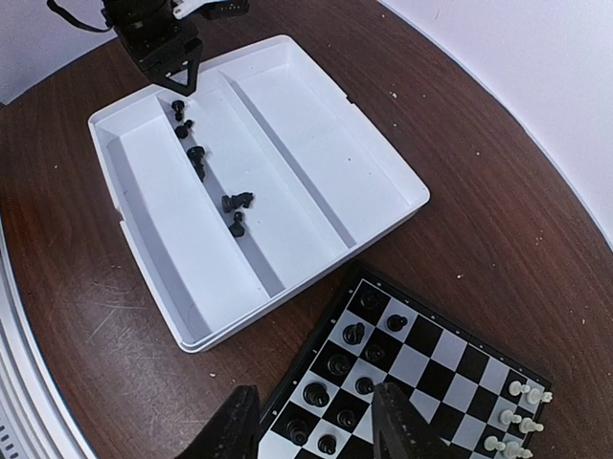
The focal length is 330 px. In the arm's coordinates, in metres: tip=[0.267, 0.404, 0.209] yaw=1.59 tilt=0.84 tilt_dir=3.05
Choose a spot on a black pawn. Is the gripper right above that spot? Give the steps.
Black pawn: at (316, 396)
Spot straight below the gripper: (290, 377)
Error right in the image ≈ 0.023 m
Error up in the image ≈ -0.016 m
Image right, in the arm's axes = (cos(yaw), sin(yaw)) = (cos(1.59), sin(1.59)) = (-0.019, 1.000)
Image up, in the arm's axes = (-sin(yaw), cos(yaw)) = (-1.000, -0.019)
Move = error right × image right + error up × image up = 0.023 × (-0.019, 1.000) + (-0.016) × (-1.000, -0.019) = (0.016, 0.023) m
Target = tip + move = (0.267, 0.404) + (0.016, 0.023) = (0.283, 0.427) m
Length of the move = √(0.016² + 0.023²) = 0.028 m
Lined up (within 0.02 m)? 0.028 ≥ 0.02, so no
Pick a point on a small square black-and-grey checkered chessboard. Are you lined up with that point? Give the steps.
Small square black-and-grey checkered chessboard: at (454, 378)
Spot straight below the gripper: (290, 377)
Error right in the image ≈ 0.156 m
Error up in the image ≈ -0.012 m
Image right, in the arm's axes = (cos(yaw), sin(yaw)) = (cos(1.59), sin(1.59)) = (-0.019, 1.000)
Image up, in the arm's axes = (-sin(yaw), cos(yaw)) = (-1.000, -0.019)
Move = error right × image right + error up × image up = 0.156 × (-0.019, 1.000) + (-0.012) × (-1.000, -0.019) = (0.009, 0.156) m
Target = tip + move = (0.267, 0.404) + (0.009, 0.156) = (0.276, 0.560) m
Length of the move = √(0.009² + 0.156²) = 0.156 m
Lined up (within 0.02 m)? 0.156 ≥ 0.02, so no
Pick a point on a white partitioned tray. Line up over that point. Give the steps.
White partitioned tray: at (283, 138)
Spot straight below the gripper: (290, 377)
Error right in the image ≈ -0.010 m
Error up in the image ≈ 0.248 m
Image right, in the arm's axes = (cos(yaw), sin(yaw)) = (cos(1.59), sin(1.59)) = (-0.019, 1.000)
Image up, in the arm's axes = (-sin(yaw), cos(yaw)) = (-1.000, -0.019)
Move = error right × image right + error up × image up = -0.010 × (-0.019, 1.000) + 0.248 × (-1.000, -0.019) = (-0.248, -0.015) m
Target = tip + move = (0.267, 0.404) + (-0.248, -0.015) = (0.019, 0.389) m
Length of the move = √((-0.248)² + (-0.015)²) = 0.248 m
Lined up before the move (within 0.02 m)? 0.248 ≥ 0.02, so no
